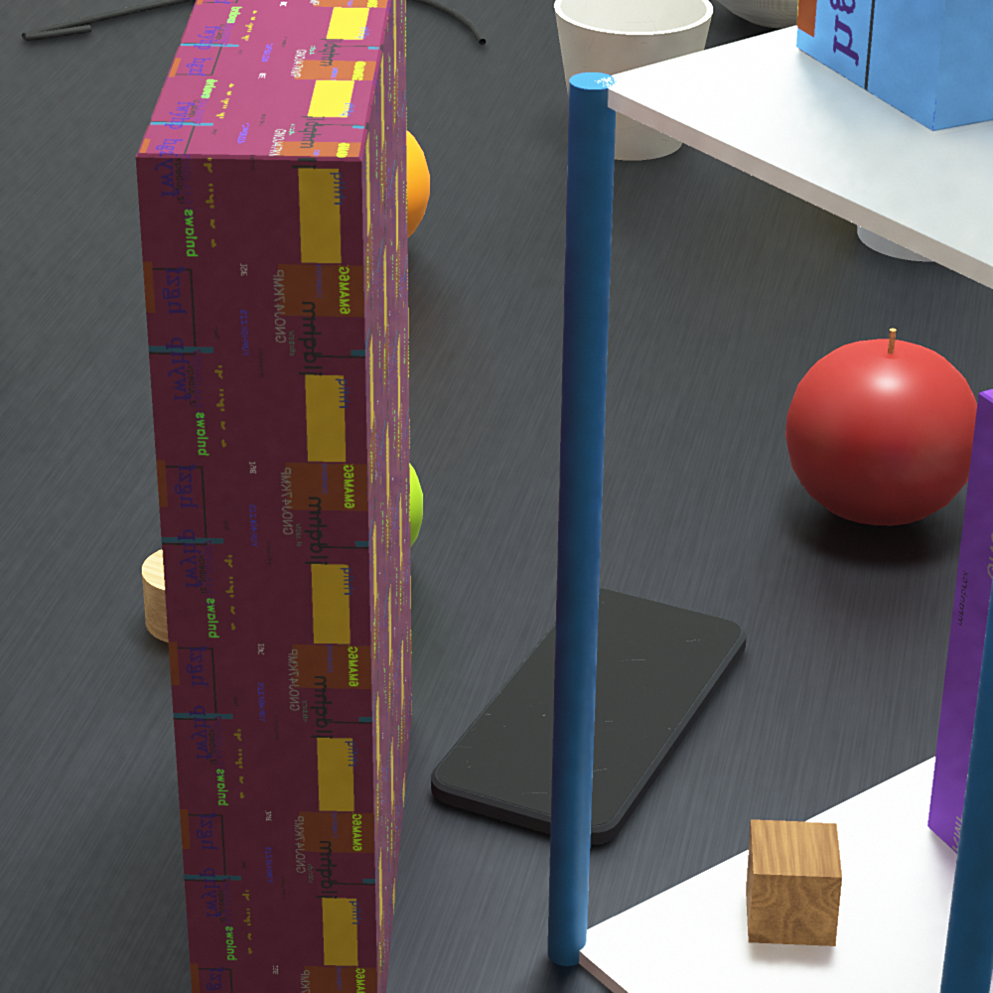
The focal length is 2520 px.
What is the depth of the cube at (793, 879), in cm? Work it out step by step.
True span: about 3.9 cm
Opposite edges: (791, 943), (796, 821)
Span in the image = sqrt((796 - 791)^2 + (943 - 821)^2) = 122 px
Depth = focal length * true span / span in the image = 2520 * 3.9 / 122 = 80.6 cm
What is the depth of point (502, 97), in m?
1.447
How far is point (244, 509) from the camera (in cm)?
65.8
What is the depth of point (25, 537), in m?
1.021
